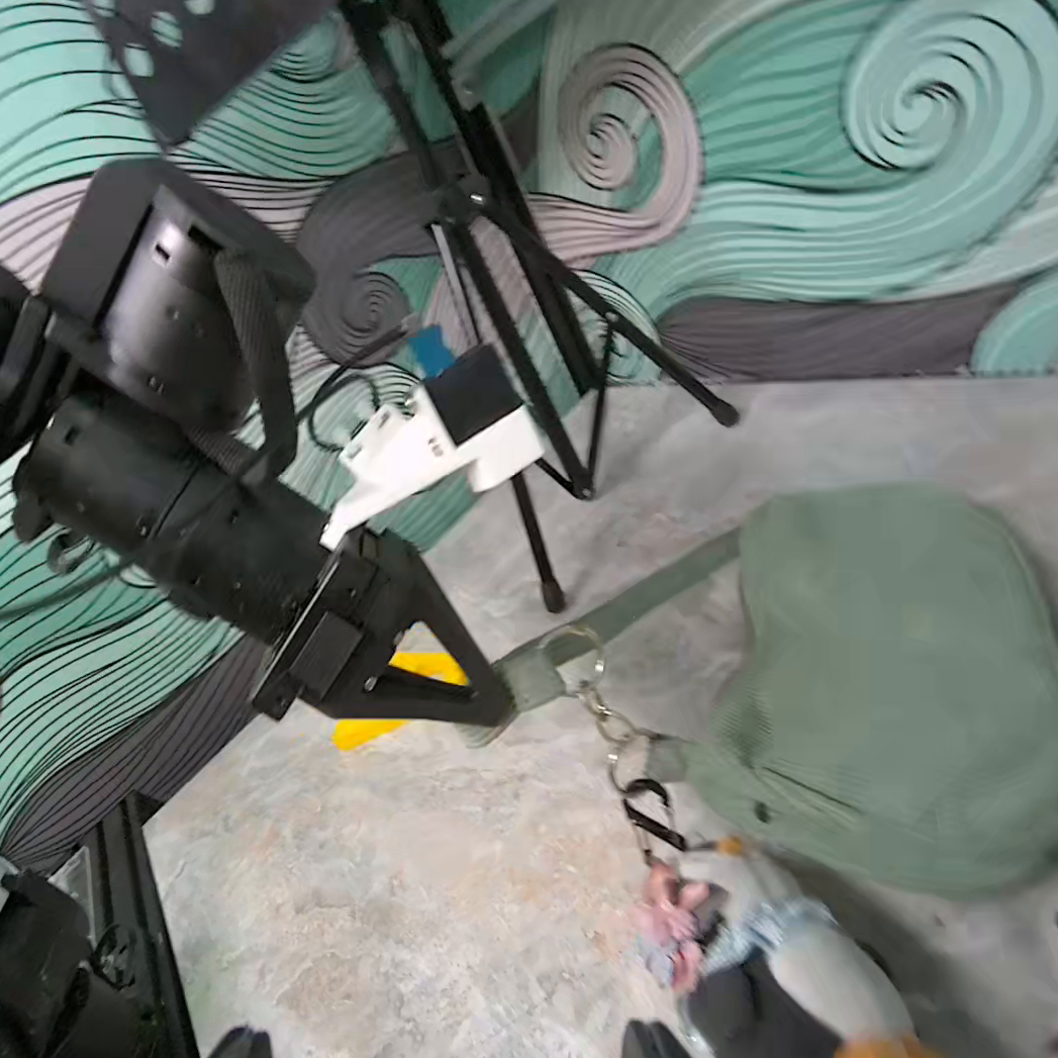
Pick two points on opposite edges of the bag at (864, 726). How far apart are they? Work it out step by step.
Real span ≈ 25.8 cm
Opposite edges: (763, 505), (941, 893)
Span in the image = √((941 - 763)² + (893 - 505)²) = 427 px
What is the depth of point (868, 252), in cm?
55.5
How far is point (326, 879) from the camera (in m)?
0.470
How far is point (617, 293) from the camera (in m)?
0.756
